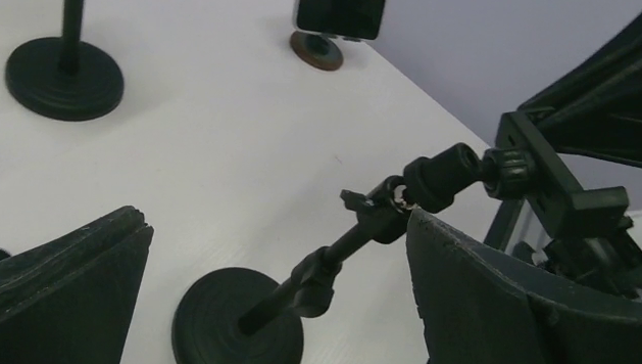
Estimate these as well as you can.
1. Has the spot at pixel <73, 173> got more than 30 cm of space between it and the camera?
Yes.
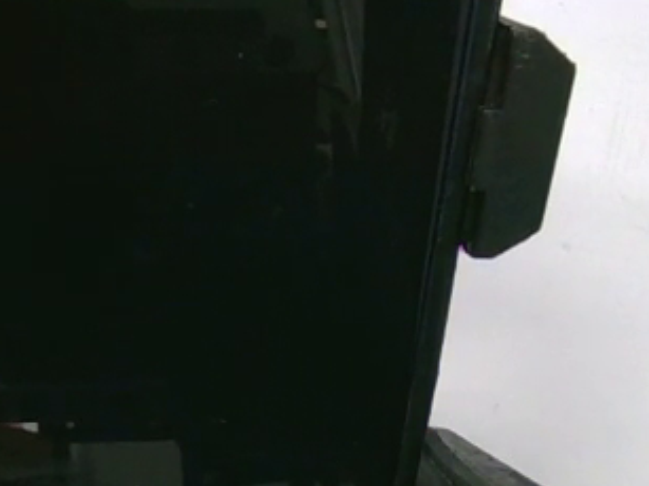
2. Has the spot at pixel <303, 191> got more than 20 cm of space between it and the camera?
No.
